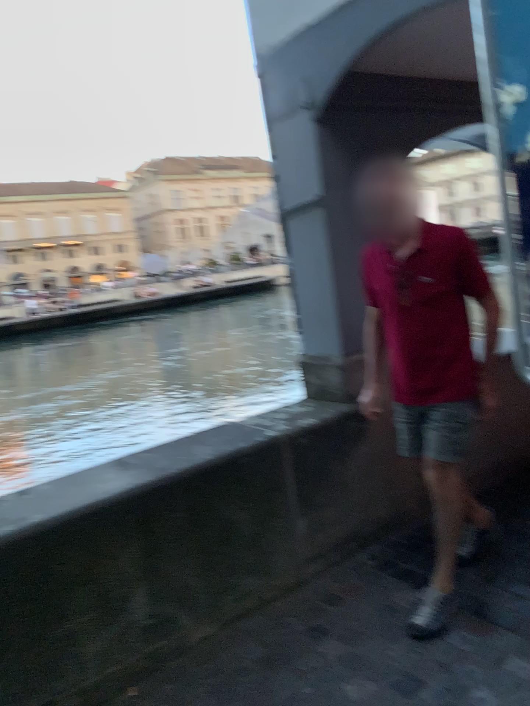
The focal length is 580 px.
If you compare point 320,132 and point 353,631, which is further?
point 320,132

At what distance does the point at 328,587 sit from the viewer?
2.46 metres

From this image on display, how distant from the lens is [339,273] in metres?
2.79

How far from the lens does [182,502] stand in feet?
7.25

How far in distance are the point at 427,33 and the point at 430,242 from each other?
3.19 ft

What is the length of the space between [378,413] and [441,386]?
0.67 m

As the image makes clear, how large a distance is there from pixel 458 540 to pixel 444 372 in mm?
997

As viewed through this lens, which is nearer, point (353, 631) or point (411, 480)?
point (353, 631)

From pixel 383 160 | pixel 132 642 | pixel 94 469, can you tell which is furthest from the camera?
pixel 383 160

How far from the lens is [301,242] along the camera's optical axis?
279 centimetres

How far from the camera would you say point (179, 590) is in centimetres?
220

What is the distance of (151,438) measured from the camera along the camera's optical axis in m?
2.58

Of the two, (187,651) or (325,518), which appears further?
(325,518)

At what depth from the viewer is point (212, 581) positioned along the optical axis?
2.29 meters

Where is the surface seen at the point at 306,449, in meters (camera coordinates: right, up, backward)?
(0.19, -0.46, -2.56)

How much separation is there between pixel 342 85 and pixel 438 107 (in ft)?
2.14

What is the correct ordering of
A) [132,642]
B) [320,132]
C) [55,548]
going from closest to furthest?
[55,548] → [132,642] → [320,132]

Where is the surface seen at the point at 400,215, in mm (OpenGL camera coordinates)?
(486, 464, -2076)

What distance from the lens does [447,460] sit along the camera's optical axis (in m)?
2.15

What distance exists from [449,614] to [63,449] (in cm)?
170

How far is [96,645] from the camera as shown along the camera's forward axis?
201cm

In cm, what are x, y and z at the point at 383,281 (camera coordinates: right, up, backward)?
(44, 24, -216)

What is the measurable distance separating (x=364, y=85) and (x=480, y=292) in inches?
51.8
